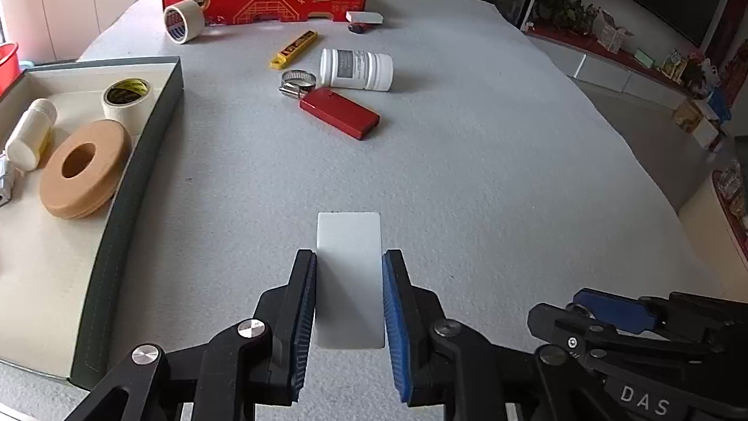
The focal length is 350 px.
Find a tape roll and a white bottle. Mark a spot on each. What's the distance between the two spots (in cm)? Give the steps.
Tape roll: at (185, 20), depth ≈ 35.9 cm
White bottle: at (354, 70), depth ≈ 33.2 cm
Offset in the image plane ≈ 21.5 cm
Depth offset = 35.9 - 33.2 = 2.7 cm
Total distance = sqrt(offset in the image plane^2 + depth offset^2) = sqrt(21.5^2 + 2.7^2) = 21.7 cm
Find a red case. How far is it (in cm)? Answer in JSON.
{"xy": [328, 106], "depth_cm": 31.3}
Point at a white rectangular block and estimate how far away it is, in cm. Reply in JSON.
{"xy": [348, 297], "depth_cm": 11.6}
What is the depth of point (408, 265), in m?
0.222
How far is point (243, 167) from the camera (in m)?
0.261
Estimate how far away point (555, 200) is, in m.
0.290
